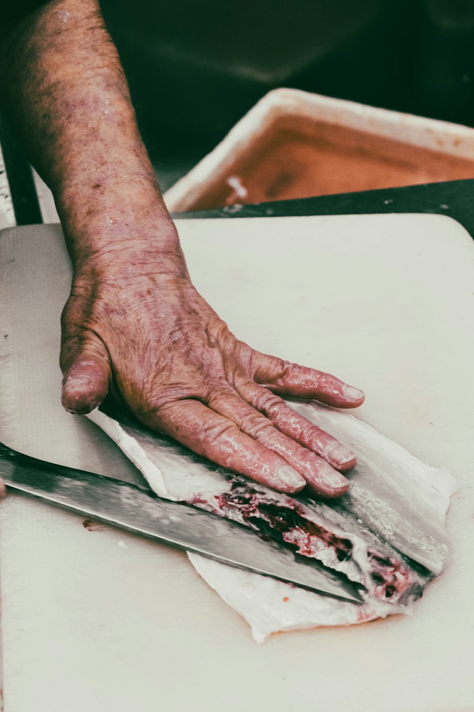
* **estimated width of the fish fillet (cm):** 13.0
